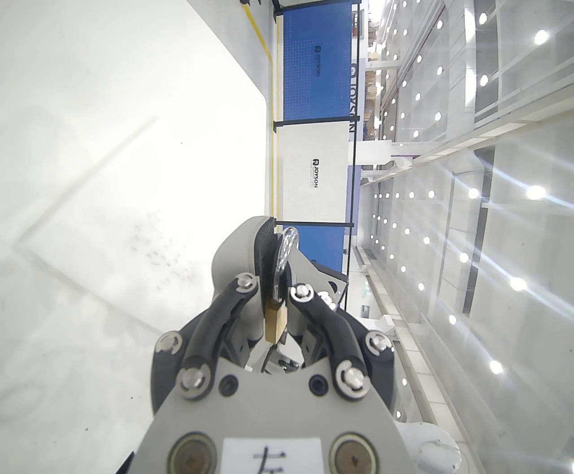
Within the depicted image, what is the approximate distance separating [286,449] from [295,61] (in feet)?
11.232

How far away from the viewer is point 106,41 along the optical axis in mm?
181

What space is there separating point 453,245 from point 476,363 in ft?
9.458

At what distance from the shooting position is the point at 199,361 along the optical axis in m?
0.063

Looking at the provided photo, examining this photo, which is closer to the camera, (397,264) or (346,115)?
(346,115)

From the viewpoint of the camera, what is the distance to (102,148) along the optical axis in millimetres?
194

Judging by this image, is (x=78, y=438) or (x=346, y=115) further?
(x=346, y=115)

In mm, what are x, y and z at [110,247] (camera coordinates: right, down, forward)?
(-173, 11, 212)

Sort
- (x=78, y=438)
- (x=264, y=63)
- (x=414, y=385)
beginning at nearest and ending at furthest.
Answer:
(x=78, y=438), (x=264, y=63), (x=414, y=385)

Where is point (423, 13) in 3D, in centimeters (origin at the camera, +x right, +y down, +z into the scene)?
(384.0, -595.3, 507.9)

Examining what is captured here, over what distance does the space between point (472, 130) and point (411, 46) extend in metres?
3.450

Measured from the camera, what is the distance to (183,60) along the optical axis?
0.284 metres

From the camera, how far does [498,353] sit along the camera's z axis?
4.262m

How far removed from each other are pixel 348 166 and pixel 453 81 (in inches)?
188.24

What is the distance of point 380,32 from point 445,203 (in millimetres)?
5933

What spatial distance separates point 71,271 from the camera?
17.9cm

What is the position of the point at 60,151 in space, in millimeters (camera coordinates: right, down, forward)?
(-177, -69, 161)

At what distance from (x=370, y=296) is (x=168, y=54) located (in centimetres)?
840.6

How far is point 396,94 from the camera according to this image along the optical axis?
23.376ft

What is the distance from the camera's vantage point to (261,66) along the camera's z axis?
7.627 feet

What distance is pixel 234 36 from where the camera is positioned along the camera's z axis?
5.576 feet

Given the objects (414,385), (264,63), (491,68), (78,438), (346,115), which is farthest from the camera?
(414,385)

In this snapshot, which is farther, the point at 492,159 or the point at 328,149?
the point at 492,159
